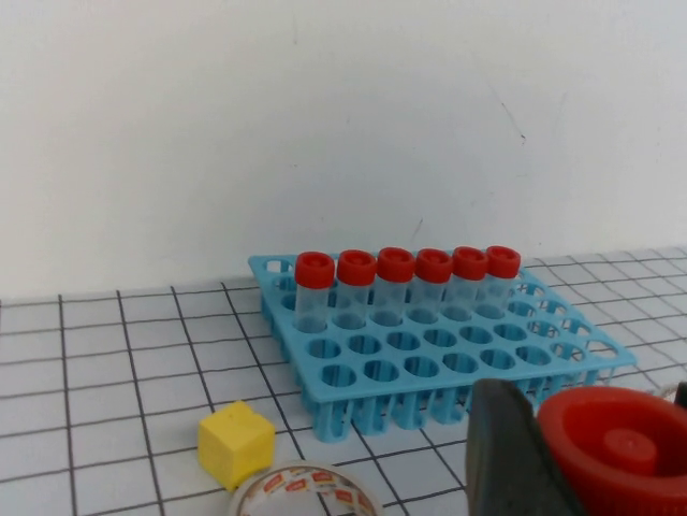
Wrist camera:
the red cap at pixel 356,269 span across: 0.03 m.
